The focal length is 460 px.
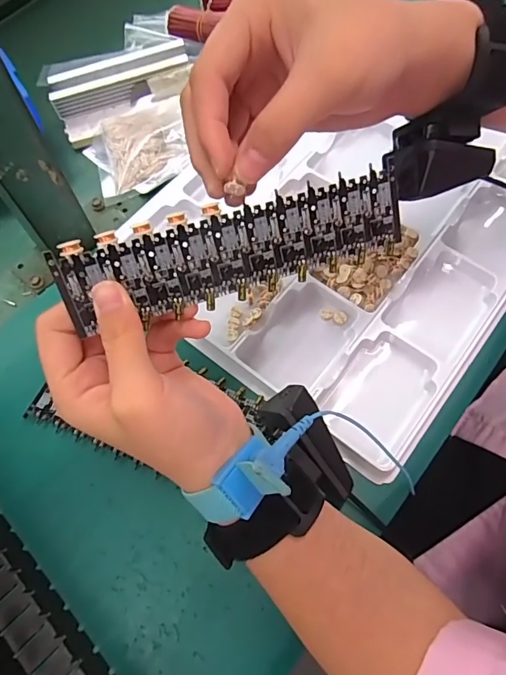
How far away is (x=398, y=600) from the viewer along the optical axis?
239 mm

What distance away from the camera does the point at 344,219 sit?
8.72 inches

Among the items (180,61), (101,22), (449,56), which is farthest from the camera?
(101,22)

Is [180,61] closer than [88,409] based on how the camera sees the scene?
No

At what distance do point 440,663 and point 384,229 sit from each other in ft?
0.708

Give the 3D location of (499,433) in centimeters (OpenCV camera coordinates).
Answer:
(22.6, 8.8, 41.9)

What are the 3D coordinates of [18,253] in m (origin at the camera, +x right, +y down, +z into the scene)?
(-0.201, -0.072, 0.393)

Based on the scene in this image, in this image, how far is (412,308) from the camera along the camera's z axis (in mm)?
354

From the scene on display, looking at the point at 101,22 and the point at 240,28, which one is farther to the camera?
the point at 101,22

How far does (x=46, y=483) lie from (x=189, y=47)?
453 mm

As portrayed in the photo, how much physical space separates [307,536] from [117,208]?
0.318 m

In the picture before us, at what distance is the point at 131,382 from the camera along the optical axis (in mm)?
186

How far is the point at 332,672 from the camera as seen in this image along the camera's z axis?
0.790ft

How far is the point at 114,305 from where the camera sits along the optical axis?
0.648ft

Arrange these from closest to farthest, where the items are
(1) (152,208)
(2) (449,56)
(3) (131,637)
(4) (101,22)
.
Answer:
(2) (449,56) → (3) (131,637) → (1) (152,208) → (4) (101,22)

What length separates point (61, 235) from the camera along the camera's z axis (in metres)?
0.350

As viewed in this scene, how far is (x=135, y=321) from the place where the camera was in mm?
198

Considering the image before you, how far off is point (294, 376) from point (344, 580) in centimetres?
14.2

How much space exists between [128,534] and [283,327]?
179mm

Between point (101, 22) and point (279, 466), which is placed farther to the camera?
point (101, 22)

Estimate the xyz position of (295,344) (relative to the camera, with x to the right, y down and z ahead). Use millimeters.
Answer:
(32, 6, 345)

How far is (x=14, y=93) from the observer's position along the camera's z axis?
26.3 cm

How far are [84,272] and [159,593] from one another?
0.670ft
